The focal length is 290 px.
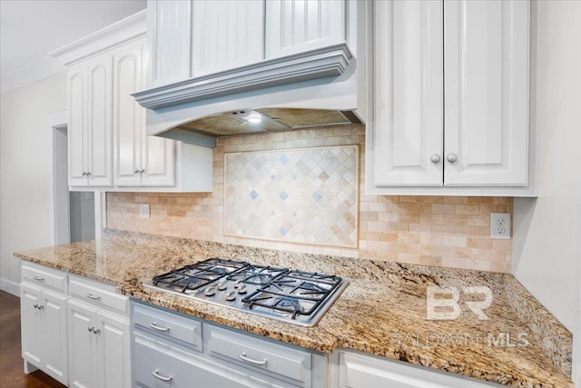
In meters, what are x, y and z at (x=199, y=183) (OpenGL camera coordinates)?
(-0.62, 0.07, -1.99)

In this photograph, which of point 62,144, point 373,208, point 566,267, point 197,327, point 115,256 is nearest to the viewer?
point 566,267

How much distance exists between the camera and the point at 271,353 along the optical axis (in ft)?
3.53

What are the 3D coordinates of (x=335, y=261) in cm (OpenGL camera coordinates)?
(25, -37, -164)

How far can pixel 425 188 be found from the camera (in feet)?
3.95

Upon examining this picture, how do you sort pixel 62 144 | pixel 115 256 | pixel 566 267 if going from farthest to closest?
pixel 62 144
pixel 115 256
pixel 566 267

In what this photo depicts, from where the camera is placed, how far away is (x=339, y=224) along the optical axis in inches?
65.3

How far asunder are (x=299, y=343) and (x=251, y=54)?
122 cm

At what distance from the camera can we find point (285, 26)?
1.29 metres

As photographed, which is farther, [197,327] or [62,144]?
[62,144]

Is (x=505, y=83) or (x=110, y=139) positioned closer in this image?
(x=505, y=83)

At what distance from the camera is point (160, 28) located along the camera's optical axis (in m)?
1.66

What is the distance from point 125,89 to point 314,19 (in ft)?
5.04

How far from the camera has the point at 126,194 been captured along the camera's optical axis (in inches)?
101

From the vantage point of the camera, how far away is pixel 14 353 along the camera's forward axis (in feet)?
8.29

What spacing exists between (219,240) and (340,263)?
0.91 m

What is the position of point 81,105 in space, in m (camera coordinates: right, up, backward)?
(-1.67, 0.70, -2.35)

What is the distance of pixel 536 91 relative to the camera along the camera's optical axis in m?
1.05

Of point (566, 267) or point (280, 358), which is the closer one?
point (566, 267)

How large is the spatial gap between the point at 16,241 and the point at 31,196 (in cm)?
70

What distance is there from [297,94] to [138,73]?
4.54 feet

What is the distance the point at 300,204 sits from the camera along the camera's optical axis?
1774mm

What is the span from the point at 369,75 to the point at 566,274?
0.96m
